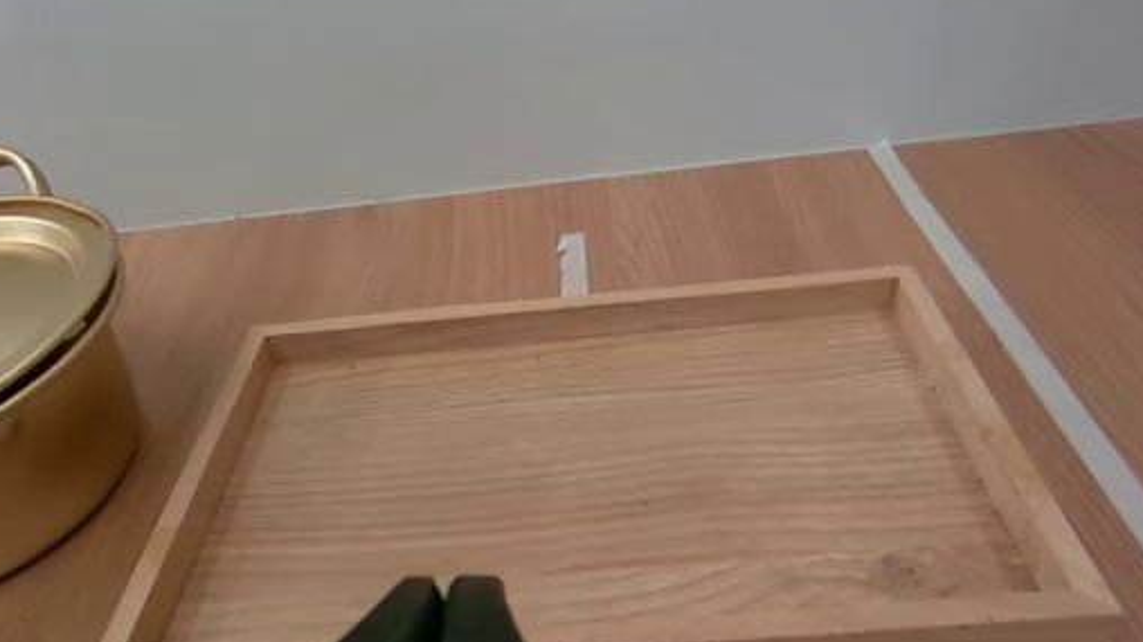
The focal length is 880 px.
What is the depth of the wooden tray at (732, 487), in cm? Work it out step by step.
True size ~ 26.0 cm
Edges: (158, 523), (1034, 468)
Size in pixels = sqrt((1034 - 158)**2 + (523 - 468)**2) = 878 px
Depth = focal length * true size / size in pixels = 880 * 26.0 / 878 = 26.1 cm
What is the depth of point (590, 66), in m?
0.431
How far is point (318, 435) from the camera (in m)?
0.316
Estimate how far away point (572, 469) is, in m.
0.287
